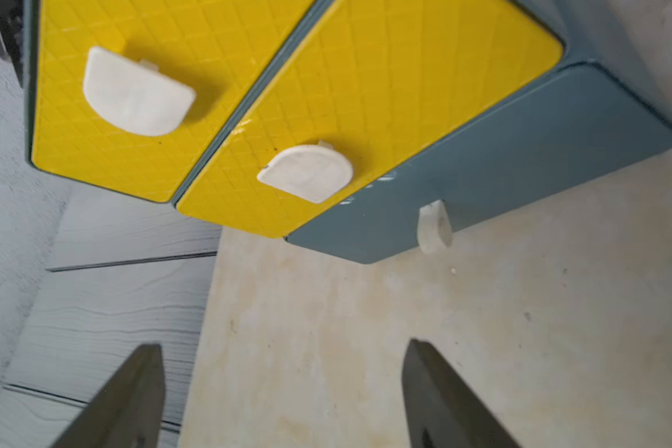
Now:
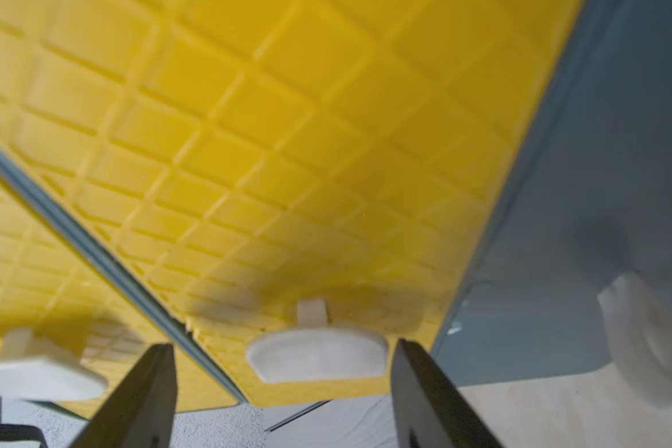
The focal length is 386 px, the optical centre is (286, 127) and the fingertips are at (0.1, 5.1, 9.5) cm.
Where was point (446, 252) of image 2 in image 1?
[404, 146]
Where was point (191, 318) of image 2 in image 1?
[252, 119]
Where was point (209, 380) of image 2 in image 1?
[184, 170]
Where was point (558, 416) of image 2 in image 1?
[323, 292]
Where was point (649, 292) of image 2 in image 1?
[444, 211]
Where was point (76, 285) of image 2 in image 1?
[245, 59]
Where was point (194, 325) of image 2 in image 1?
[245, 125]
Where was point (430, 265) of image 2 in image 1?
[395, 149]
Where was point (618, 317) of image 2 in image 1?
[427, 216]
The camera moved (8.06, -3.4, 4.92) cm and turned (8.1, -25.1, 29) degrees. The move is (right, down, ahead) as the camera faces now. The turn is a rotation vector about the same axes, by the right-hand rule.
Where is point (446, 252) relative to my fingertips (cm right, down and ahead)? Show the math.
Same point in image 1: (404, 146)
Lens distortion: small
Corrected for the turn = (404, 146) rotated by (-8.1, 25.1, -29) degrees = (636, 84)
Disparity in x = 636 - 446 = 190 px
Pixels from centre = 636 - 286 = 350 px
Depth = (focal length * move right - pixels from centre * move ahead) / disparity = (386 * 8.06 - 350 * 4.92) / 190 = (3111.16 - 1722) / 190 = 1389.16 / 190 = 7.3 cm
Right of the camera: about 3.0 cm
Down from the camera: about 2.2 cm
From the fingertips = (right, down, depth) - fingertips = (3.0, 2.2, 7.3) - (0.1, 5.1, 9.5) = (2.9, -2.9, -2.2) cm
Between the fingers? no
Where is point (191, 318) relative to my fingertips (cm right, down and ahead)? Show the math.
Same point in image 1: (252, 119)
Lens distortion: small
Corrected for the turn = (252, 119) rotated by (-8.1, 25.1, -29) degrees = (435, 148)
Disparity in x = 435 - 191 = 244 px
Pixels from centre = 435 - 286 = 149 px
Depth = (focal length * move right - pixels from centre * move ahead) / disparity = (386 * 8.06 - 149 * 4.92) / 244 = (3111.16 - 733.08) / 244 = 2378.08 / 244 = 9.7 cm
Right of the camera: about -2.4 cm
Down from the camera: about 4.5 cm
From the fingertips = (right, down, depth) - fingertips = (-2.4, 4.5, 9.7) - (0.1, 5.1, 9.5) = (-2.5, -0.6, 0.2) cm
Between the fingers? maybe
